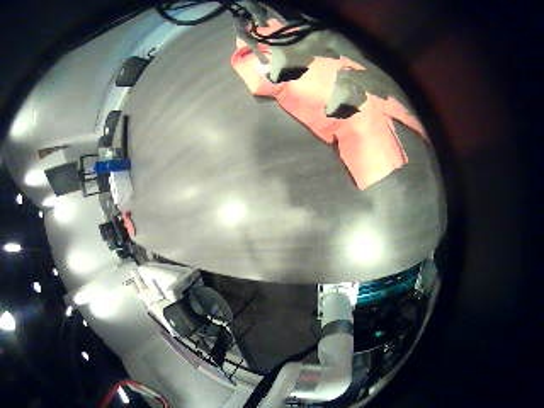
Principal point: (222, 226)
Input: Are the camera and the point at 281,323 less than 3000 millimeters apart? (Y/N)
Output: Y
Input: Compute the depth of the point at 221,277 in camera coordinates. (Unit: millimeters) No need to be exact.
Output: 1714
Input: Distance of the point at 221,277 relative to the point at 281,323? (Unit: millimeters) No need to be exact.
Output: 1087
